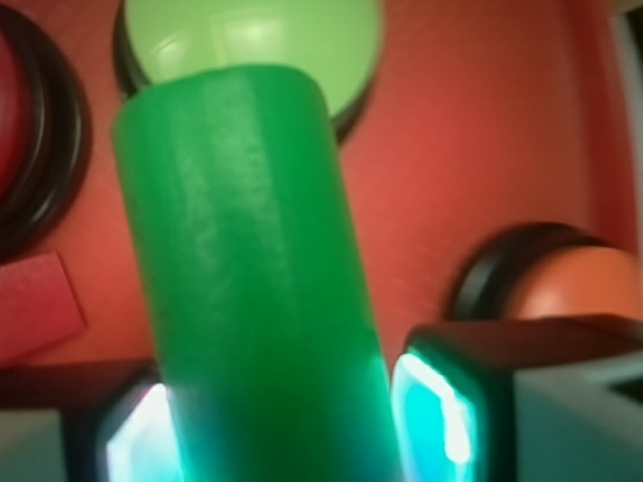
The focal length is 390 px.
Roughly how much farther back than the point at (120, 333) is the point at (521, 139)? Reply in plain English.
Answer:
It's 4.7 cm deeper.
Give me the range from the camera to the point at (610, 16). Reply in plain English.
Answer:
16.5 cm, roughly.
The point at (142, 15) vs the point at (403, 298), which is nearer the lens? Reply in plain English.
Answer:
The point at (142, 15).
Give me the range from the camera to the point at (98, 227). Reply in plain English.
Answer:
It's about 12.0 cm away.
